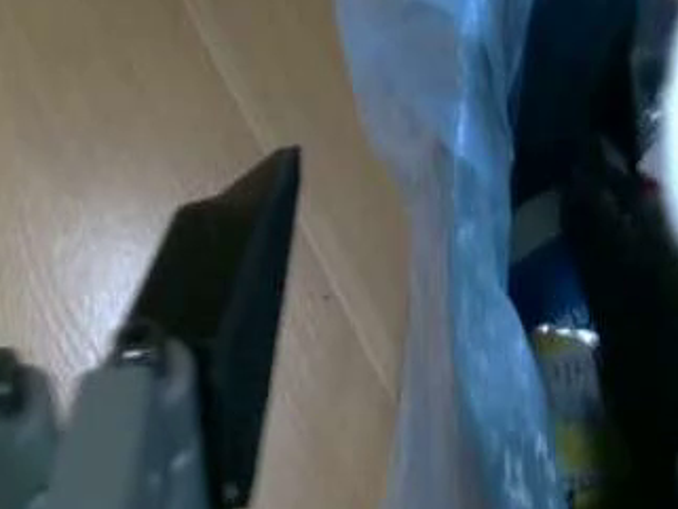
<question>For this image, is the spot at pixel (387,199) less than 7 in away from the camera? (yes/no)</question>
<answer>no</answer>
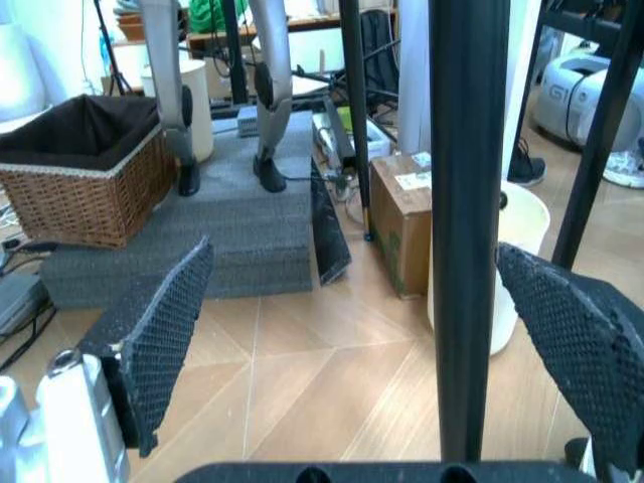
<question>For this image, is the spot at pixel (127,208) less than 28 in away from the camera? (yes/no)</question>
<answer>no</answer>
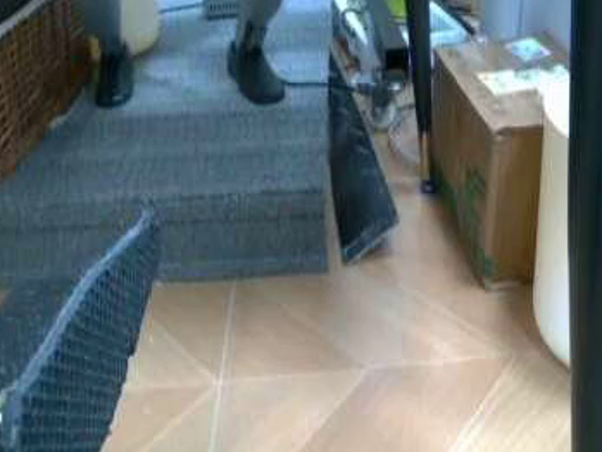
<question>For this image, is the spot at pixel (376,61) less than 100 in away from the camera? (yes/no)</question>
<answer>yes</answer>
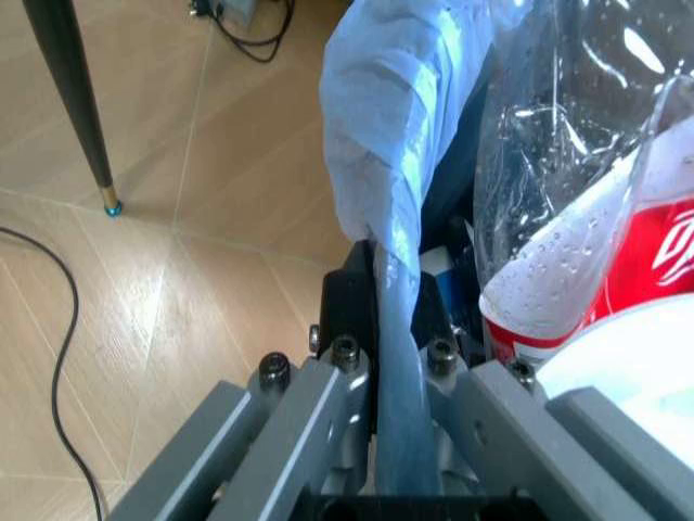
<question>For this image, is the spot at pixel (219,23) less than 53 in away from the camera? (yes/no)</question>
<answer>yes</answer>
